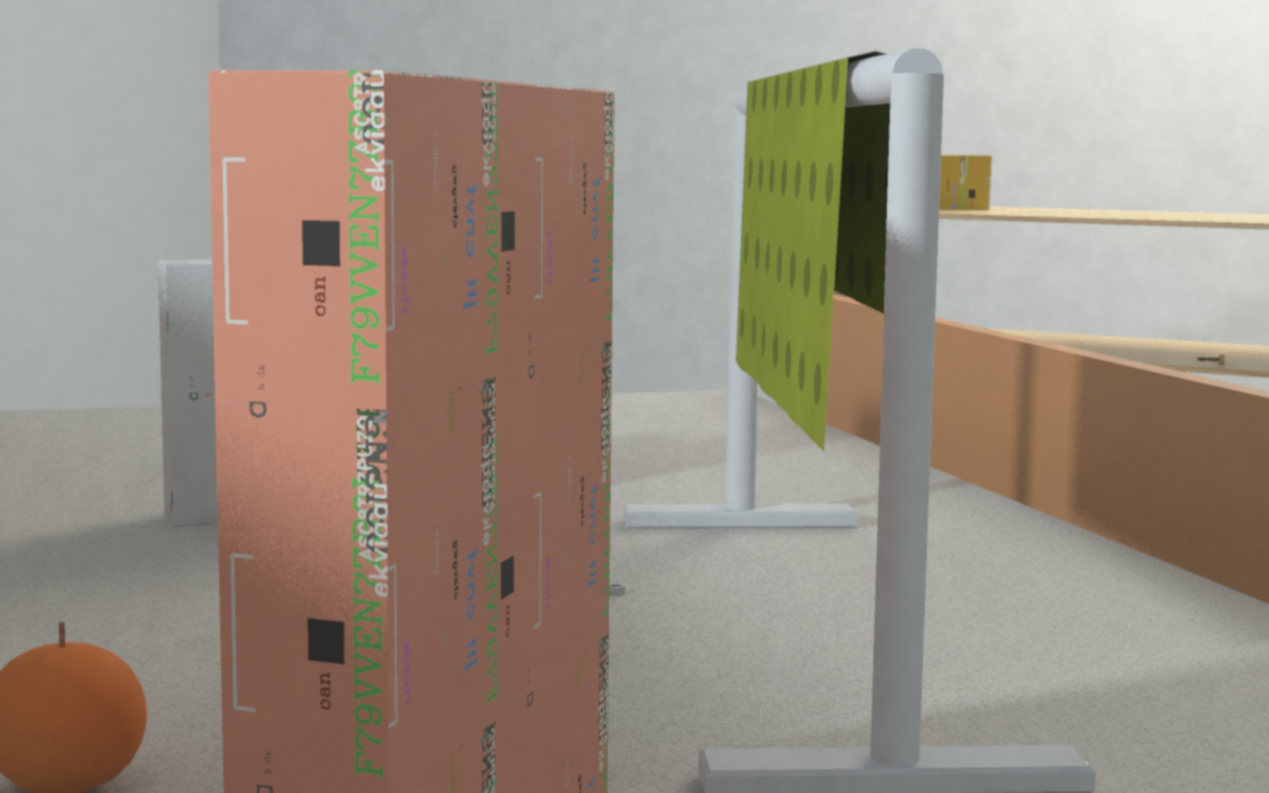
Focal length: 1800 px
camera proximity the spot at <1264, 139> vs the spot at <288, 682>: The spot at <288, 682>.
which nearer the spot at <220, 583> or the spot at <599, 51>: The spot at <220, 583>.
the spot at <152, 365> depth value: 474.4 centimeters.
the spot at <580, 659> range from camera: 67.6 centimeters.
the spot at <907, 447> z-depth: 71.4 centimeters.
